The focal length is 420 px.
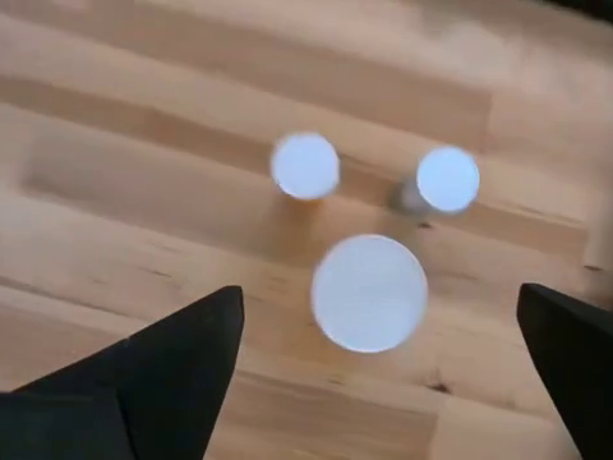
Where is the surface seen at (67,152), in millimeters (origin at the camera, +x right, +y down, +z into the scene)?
(-122, -40, 223)

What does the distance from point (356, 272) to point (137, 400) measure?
0.095 m

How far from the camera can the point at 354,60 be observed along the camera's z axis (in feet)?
0.727

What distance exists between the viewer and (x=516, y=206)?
21.6cm

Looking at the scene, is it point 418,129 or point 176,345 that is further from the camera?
point 418,129

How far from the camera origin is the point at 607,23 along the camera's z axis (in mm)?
219

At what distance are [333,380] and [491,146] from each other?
152mm

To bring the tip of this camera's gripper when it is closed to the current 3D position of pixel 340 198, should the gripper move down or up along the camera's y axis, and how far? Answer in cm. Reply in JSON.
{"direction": "up", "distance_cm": 3.5}

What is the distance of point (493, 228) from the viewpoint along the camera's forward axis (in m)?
0.216

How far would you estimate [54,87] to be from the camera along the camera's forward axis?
224 millimetres

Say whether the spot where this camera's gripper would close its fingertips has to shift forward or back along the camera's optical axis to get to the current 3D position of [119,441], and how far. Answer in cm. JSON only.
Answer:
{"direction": "back", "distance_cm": 4.7}

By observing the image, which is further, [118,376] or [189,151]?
[189,151]

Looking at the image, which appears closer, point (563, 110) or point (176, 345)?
point (176, 345)

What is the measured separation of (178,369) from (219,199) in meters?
0.151

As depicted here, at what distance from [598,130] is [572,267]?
79 mm

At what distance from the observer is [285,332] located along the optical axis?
216 millimetres

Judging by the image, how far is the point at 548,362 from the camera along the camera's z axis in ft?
0.285

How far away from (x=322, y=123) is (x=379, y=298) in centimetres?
11.1

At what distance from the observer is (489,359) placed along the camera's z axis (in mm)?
213

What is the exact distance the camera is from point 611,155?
21.6 centimetres

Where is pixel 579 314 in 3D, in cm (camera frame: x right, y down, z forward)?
(5.5, 1.7, 7.8)

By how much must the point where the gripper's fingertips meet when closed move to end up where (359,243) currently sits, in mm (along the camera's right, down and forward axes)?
(-2, -13, 42)

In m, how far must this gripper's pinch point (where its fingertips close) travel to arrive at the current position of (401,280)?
0.043

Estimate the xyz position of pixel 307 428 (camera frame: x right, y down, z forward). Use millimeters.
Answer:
(1, 103, 213)

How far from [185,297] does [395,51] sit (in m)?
0.172
